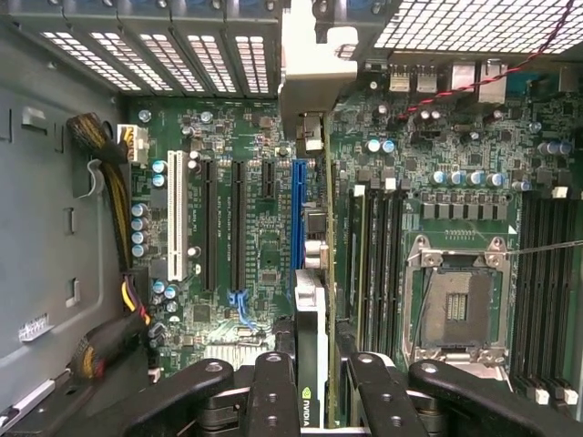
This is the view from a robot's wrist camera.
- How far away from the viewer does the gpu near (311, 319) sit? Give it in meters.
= 0.131
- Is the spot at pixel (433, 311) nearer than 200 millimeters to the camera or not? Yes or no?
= no
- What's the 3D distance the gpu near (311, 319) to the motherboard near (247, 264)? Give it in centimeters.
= 12.6
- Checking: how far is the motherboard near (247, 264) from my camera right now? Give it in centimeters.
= 25.1
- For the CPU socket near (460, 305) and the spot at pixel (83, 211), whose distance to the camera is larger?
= CPU socket near (460, 305)
